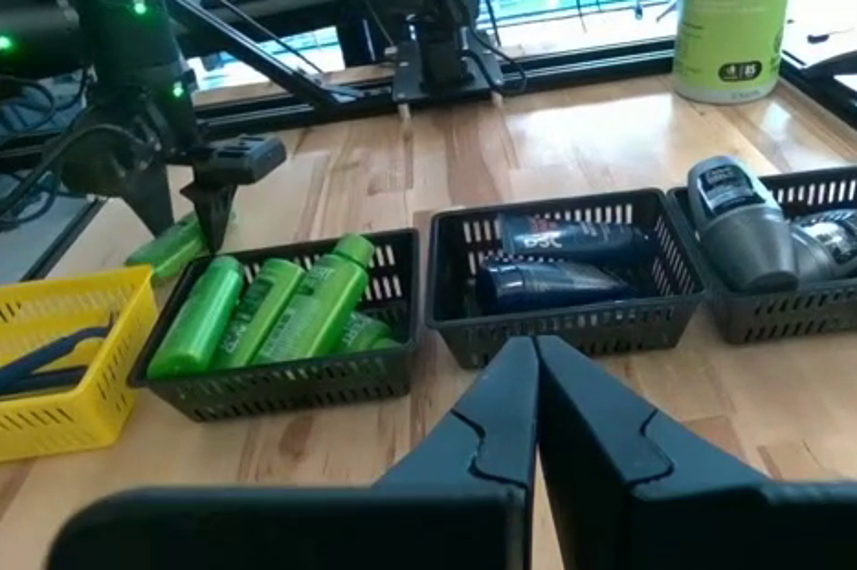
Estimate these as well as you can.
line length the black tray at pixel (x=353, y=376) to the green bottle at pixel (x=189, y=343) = 0.087 m
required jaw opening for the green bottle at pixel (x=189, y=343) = 0.027 m
